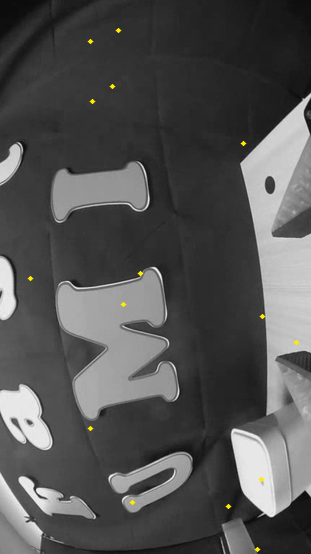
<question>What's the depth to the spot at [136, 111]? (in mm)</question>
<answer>483 mm.</answer>
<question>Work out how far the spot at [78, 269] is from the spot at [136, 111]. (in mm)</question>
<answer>421 mm.</answer>
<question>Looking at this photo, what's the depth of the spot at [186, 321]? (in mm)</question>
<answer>483 mm.</answer>
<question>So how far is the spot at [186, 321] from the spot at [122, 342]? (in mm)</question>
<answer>161 mm.</answer>
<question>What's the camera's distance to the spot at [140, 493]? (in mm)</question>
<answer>399 mm.</answer>
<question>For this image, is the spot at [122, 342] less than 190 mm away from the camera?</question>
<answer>No.</answer>
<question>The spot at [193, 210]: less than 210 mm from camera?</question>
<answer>No.</answer>
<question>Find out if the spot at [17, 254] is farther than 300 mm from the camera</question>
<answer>Yes.</answer>
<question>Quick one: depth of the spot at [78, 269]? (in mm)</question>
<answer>445 mm.</answer>
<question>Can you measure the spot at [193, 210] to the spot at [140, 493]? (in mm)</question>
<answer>716 mm.</answer>
